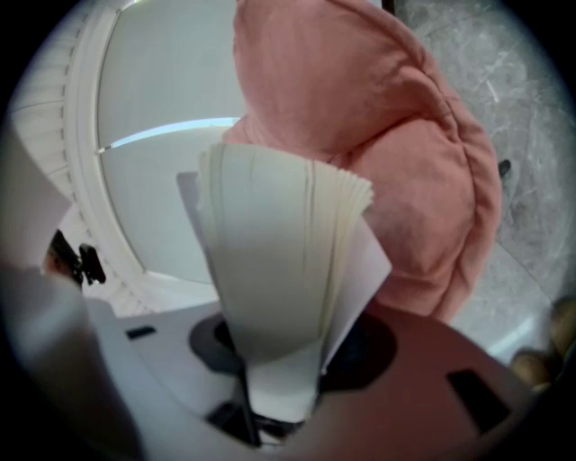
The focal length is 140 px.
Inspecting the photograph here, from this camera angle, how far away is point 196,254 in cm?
120.9

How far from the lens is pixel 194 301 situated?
1.36m

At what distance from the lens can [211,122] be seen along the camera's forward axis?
636 millimetres

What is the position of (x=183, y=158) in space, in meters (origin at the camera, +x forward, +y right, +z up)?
(0.733, -0.754, 0.474)

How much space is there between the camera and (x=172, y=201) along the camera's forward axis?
0.89 meters

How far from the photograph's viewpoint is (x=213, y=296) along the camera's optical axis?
1414 millimetres

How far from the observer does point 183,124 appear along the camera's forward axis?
61.2 cm

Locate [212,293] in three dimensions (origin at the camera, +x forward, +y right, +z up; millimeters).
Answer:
(1438, -974, -813)

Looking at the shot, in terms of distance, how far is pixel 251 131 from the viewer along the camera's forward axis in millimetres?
300

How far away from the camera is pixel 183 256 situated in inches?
48.02

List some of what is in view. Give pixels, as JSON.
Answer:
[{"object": "fanned cream pages", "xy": [269, 271]}]
